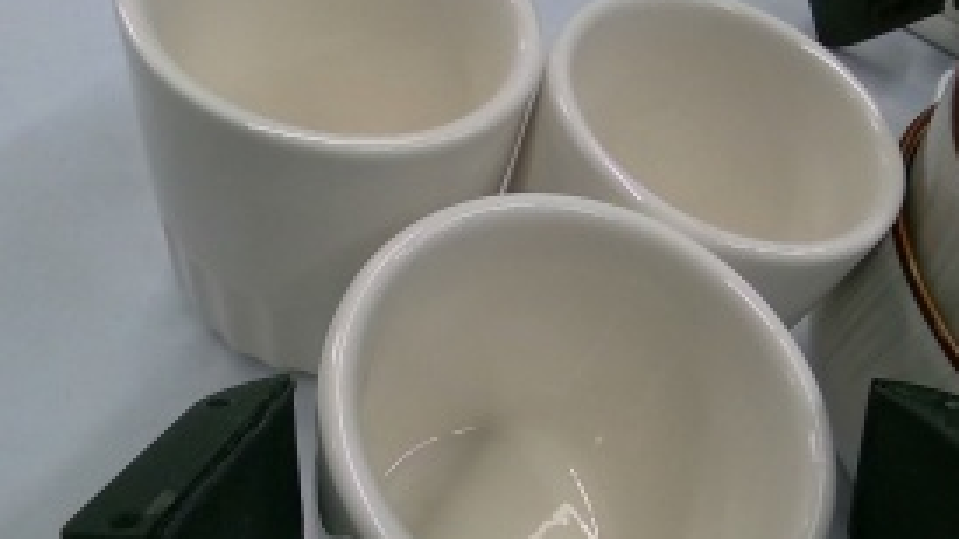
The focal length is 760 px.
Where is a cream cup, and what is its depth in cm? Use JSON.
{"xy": [708, 127], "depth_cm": 15.2}
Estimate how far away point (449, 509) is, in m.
0.149
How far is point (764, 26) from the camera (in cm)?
14.1
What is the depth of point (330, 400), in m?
0.082
